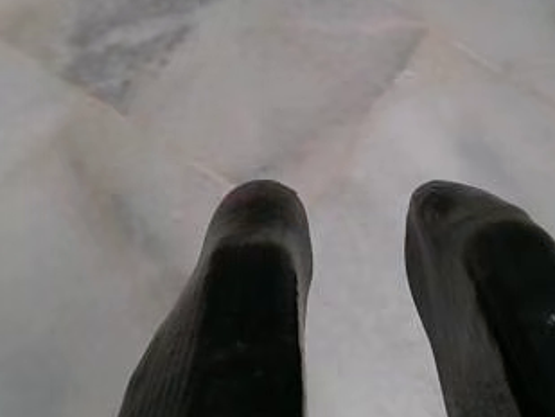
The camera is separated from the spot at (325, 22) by 74.6 centimetres.
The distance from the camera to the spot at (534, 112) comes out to 73.2 centimetres.
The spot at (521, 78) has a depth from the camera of 74.1 centimetres.
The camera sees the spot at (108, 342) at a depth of 68.5 centimetres.
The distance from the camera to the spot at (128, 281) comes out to 69.5 centimetres.
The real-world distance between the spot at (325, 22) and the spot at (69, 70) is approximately 27.2 centimetres.
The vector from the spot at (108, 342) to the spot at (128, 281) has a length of 5.9 centimetres.
